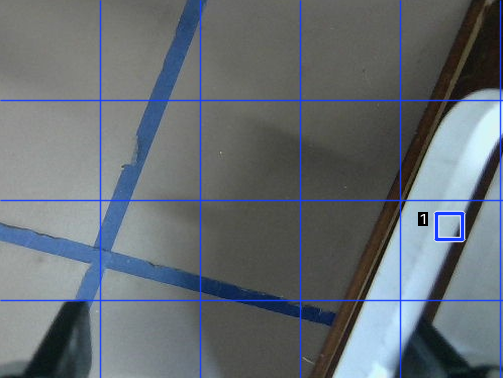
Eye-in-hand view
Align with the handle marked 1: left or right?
Right.
